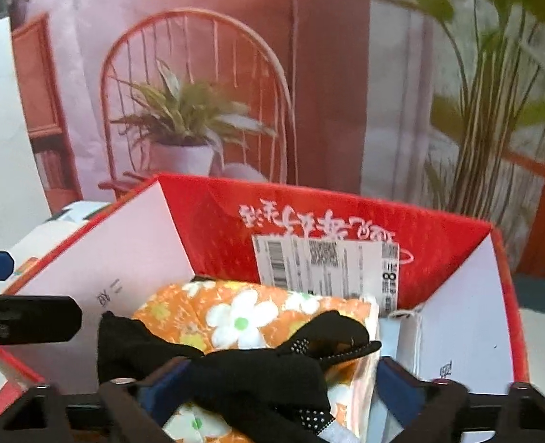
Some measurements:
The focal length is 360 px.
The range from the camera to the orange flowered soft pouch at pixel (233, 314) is 270 mm.
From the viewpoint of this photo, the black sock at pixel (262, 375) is 176 mm away.
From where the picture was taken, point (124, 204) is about 305 mm away.
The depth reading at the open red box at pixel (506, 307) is 172 mm.
